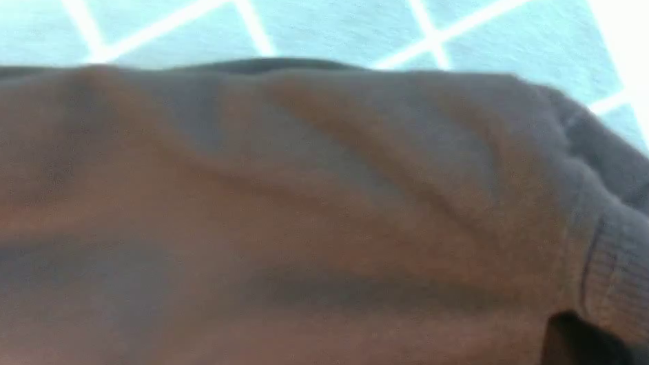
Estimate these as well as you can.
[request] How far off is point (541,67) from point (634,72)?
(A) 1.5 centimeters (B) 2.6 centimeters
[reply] B
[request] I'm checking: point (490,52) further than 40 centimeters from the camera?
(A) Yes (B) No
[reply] B
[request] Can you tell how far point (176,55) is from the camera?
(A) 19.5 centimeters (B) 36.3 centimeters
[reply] A
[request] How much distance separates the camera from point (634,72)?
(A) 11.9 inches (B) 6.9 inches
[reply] B
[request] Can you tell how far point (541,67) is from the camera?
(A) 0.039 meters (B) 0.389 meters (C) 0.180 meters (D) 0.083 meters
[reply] C
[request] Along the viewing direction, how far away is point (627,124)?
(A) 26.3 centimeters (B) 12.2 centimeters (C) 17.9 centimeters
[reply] C
